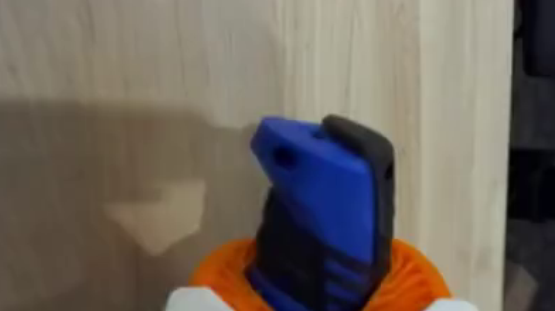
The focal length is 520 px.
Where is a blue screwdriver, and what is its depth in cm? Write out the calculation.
Pixel: (309, 174)
Edge pixels: (256, 256), (390, 260)
Apparent span = sqrt((390 - 256)^2 + (260 - 256)^2) = 134 px
True span ≈ 4.5 cm
Distance from the camera = focal length * true span / apparent span = 520 * 4.5 / 134 = 17.5 cm
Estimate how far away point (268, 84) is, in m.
0.249
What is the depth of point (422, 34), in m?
0.311
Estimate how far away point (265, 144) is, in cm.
16.6
